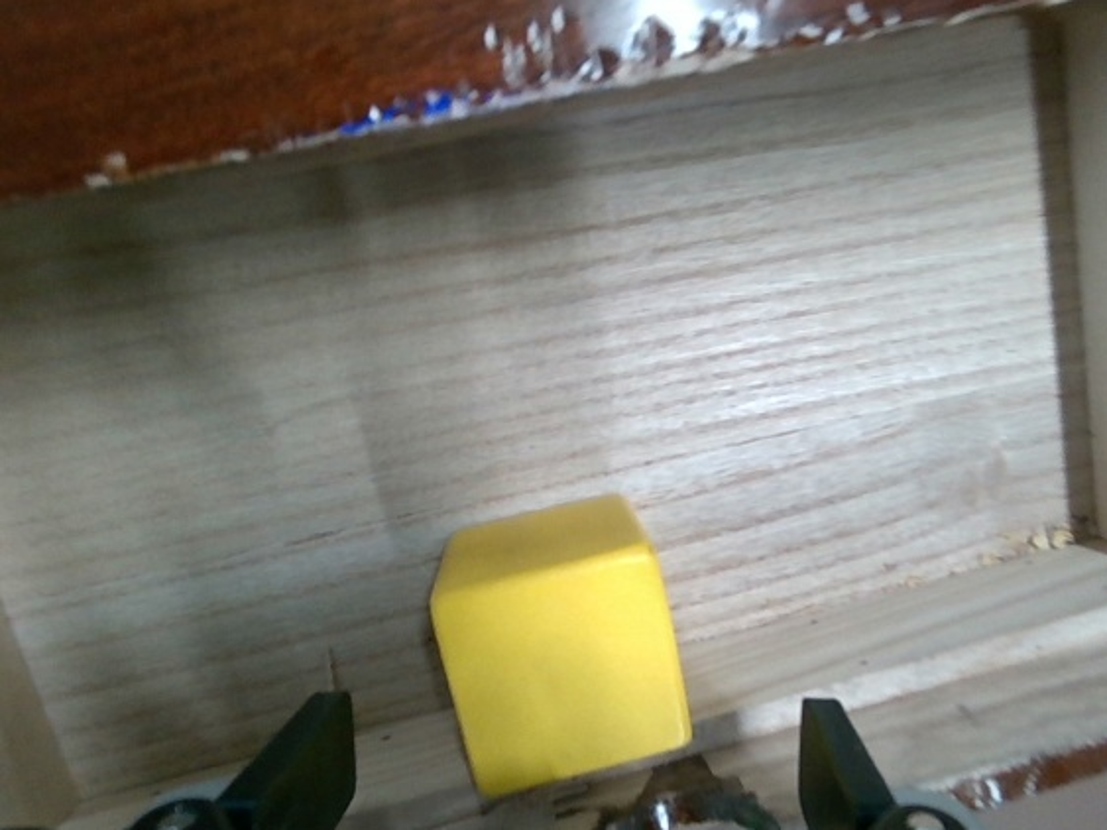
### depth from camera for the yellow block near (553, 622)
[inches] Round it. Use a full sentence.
From the lens, the yellow block near (553, 622) is about 7 inches away.

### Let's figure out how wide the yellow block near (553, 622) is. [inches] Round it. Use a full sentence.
The yellow block near (553, 622) is approximately 2 inches in width.

